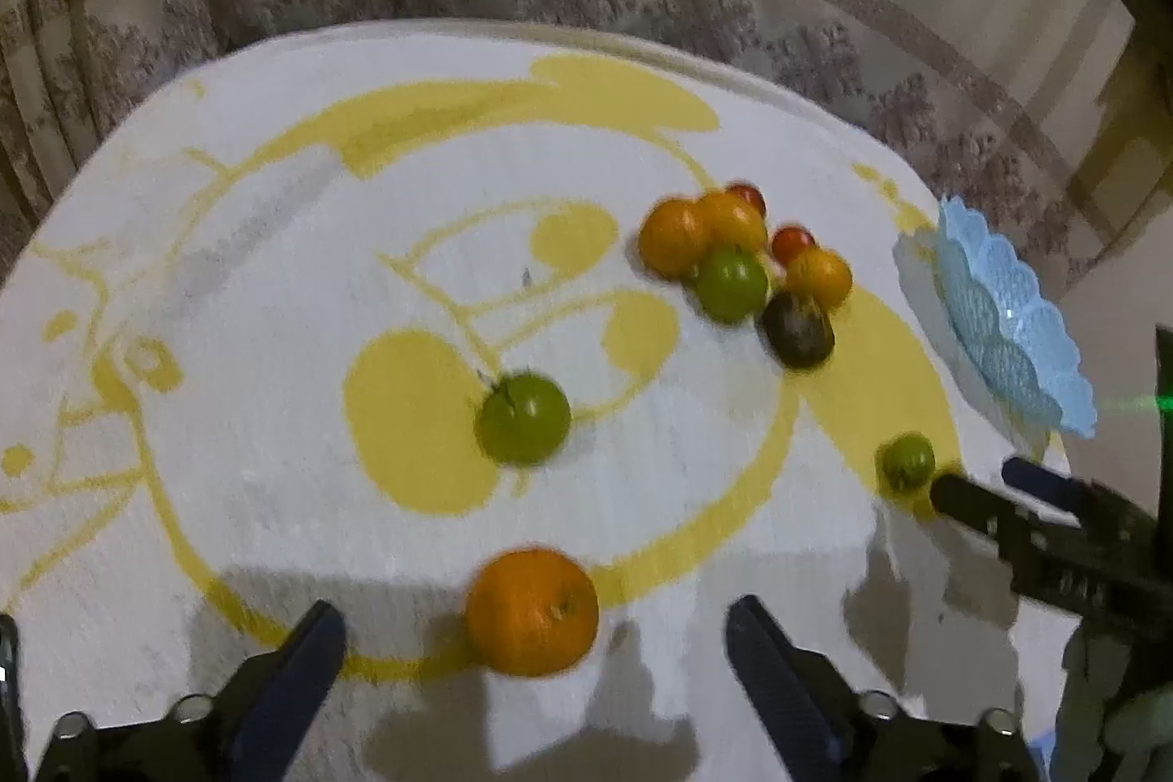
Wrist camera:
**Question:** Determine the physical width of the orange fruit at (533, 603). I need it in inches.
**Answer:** 1.5 inches

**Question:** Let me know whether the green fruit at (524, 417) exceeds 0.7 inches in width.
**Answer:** yes

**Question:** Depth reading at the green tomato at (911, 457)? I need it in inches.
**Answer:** 7.3 inches

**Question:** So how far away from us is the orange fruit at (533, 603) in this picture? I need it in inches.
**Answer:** 5.2 inches

